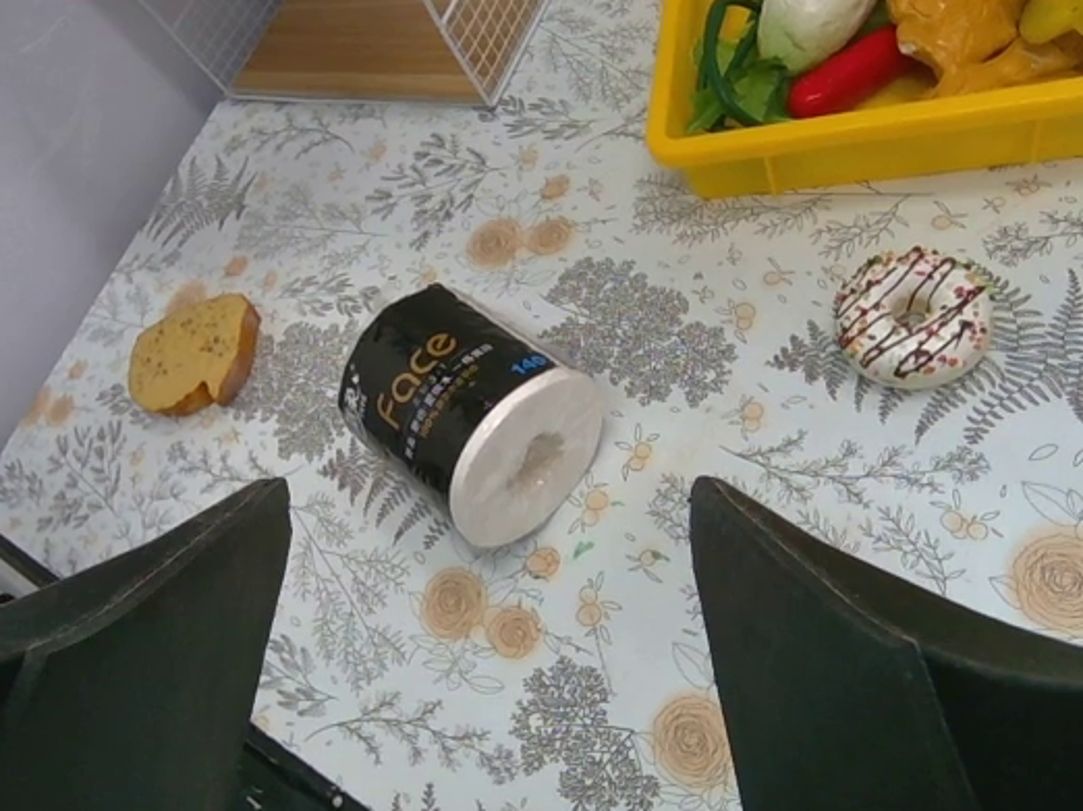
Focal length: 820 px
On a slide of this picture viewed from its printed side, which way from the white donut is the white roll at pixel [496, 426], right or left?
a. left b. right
a

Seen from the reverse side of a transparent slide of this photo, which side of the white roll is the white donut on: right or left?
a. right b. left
b

